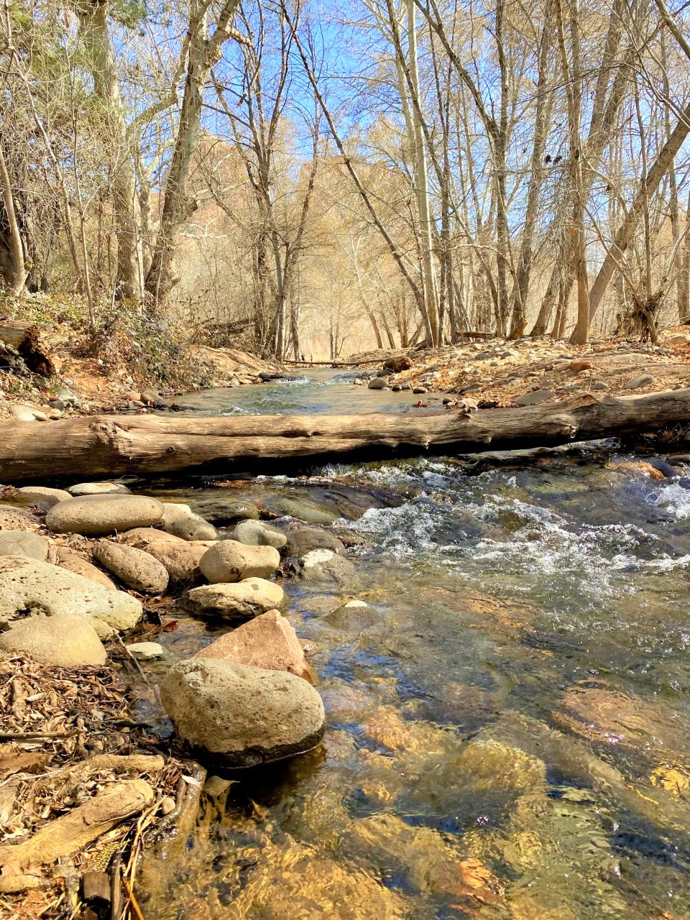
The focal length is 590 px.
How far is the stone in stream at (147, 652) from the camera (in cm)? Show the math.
Endpoints: (127, 652), (163, 648)
Real size ≈ 17.0 cm
Size in the image = √((163 - 127)² + (652 - 648)²) = 36 px
Depth = focal length × real size / size in the image = 590 × 17.0 / 36 = 278.6 cm
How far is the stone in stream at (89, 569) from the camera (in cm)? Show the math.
Endpoints: (56, 559), (116, 587)
Real size ≈ 38.0 cm
Size in the image = √((116 - 56)² + (587 - 559)²) = 66 px
Depth = focal length × real size / size in the image = 590 × 38.0 / 66 = 339.7 cm
